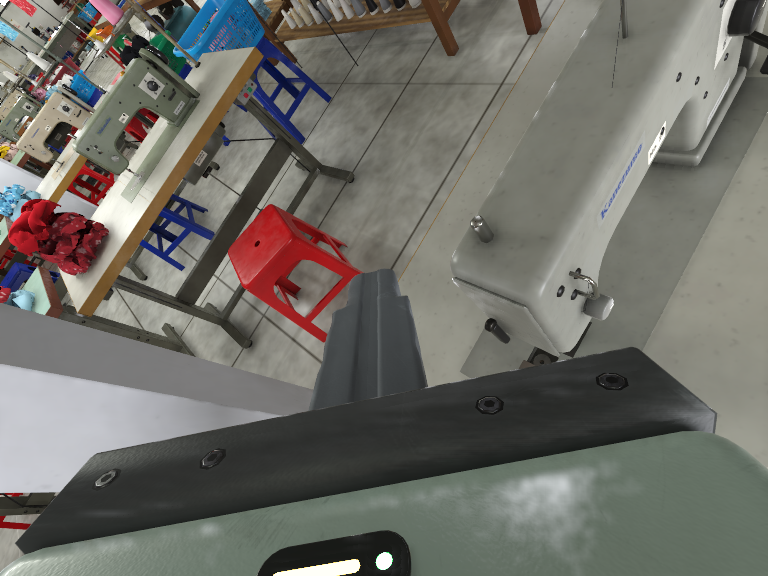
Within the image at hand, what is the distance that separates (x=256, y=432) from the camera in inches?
2.91

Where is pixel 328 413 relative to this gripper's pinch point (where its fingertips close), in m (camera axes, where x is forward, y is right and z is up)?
(-0.111, -0.008, -0.021)

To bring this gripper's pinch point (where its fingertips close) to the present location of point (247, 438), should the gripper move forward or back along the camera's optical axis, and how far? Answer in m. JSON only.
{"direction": "back", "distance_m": 0.113}

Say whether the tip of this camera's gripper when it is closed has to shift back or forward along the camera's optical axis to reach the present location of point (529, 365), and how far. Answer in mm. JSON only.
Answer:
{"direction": "forward", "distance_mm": 305}

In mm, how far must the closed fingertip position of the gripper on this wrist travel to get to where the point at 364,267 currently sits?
1598

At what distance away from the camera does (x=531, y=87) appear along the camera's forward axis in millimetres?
672

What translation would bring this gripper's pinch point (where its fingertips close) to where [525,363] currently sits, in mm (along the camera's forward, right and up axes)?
(309, 185, -94)

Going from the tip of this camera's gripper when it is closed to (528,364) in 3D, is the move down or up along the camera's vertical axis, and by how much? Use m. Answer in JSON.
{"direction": "down", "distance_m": 0.095}

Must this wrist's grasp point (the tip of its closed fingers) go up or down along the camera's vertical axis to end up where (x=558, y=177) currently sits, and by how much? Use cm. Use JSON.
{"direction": "up", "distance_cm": 9.2}

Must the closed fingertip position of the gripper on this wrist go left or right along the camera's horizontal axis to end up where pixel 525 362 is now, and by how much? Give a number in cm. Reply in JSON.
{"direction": "right", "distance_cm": 18.5}

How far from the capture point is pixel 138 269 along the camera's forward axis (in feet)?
9.84

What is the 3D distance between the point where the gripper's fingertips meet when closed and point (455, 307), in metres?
0.41

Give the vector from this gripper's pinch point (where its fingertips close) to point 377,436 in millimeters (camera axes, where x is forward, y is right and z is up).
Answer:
(-120, 2, -22)

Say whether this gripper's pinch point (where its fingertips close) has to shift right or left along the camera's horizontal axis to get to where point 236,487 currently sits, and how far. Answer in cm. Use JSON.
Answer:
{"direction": "left", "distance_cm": 2.1}

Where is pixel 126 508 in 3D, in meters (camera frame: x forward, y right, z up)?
(0.063, -0.042, -0.036)

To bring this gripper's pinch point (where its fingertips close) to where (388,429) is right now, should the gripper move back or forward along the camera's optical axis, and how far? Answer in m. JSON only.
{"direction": "back", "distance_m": 0.119}

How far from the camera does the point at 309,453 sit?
66mm
